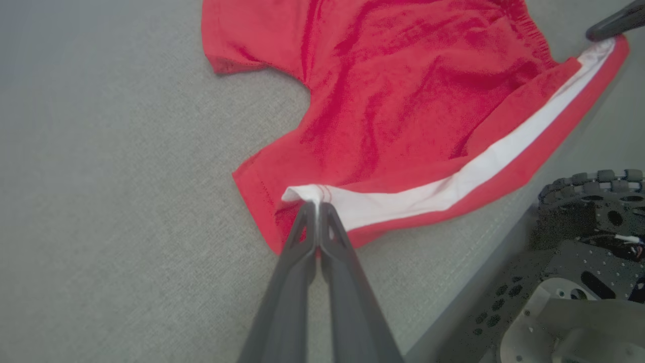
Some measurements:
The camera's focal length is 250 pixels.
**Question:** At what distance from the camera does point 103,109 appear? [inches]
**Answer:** ~8.4in

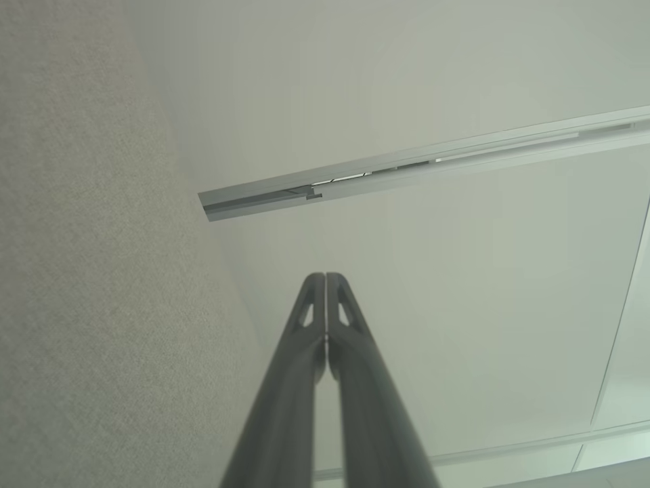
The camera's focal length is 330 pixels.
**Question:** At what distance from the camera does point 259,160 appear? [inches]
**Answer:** ~26.2in

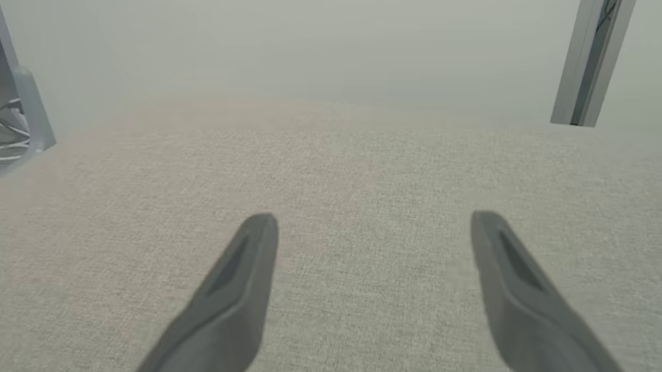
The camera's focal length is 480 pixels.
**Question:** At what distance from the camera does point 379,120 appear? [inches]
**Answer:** ~17.0in

